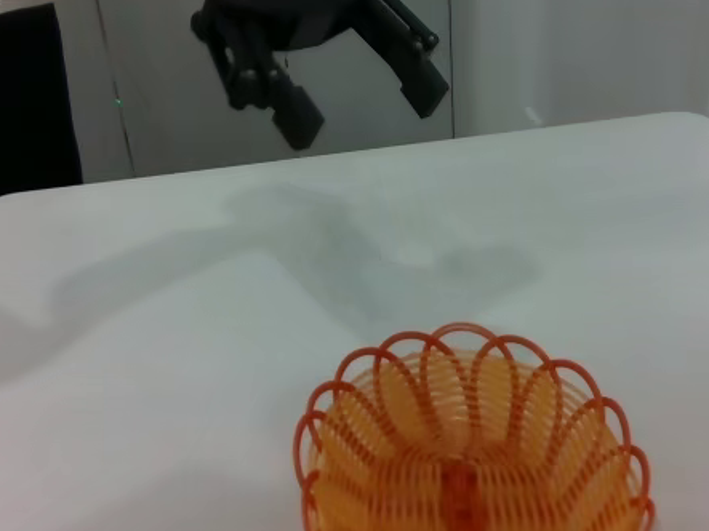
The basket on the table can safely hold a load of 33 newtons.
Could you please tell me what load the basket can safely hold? 33 newtons
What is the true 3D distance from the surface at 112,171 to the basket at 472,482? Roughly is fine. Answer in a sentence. The vector from the surface at 112,171 to the basket at 472,482 has a length of 143 cm.
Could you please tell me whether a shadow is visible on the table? Yes, there is.
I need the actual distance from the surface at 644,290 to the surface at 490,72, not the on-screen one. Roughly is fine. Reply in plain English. Straight-line distance, the surface at 644,290 to the surface at 490,72: 96 cm.
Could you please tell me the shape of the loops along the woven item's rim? The loops along the rim are rounded arches, like petals.
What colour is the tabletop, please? White
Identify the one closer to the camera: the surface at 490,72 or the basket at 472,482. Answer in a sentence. The surface at 490,72 and the basket at 472,482 differ in depth, and the closer of them is the basket at 472,482.
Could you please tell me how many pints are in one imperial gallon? 8 pints
